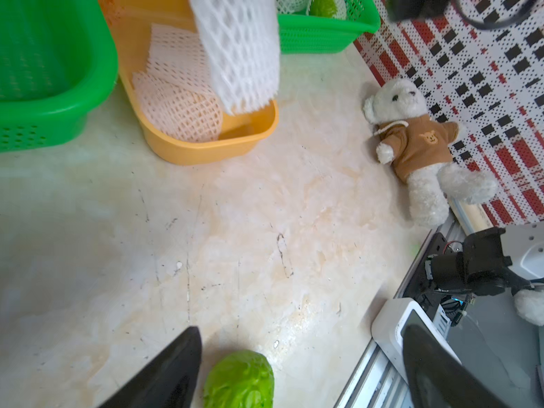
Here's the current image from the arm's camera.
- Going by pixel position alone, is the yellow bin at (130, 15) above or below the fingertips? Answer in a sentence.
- In the image, the yellow bin at (130, 15) is above the fingertips.
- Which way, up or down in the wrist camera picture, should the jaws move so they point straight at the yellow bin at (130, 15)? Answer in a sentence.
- In the camera picture, the vertical way to aim at the yellow bin is up.
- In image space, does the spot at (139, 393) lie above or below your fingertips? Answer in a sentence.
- In the shot, the spot at (139, 393) is below the fingertips.
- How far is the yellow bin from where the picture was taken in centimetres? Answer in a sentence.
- Relative to the camera, the yellow bin sits at a depth of 31.3 centimeters.
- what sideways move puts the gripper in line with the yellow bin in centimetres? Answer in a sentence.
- The lateral move that lines the hand up with the yellow bin is 23.0 centimeters left.
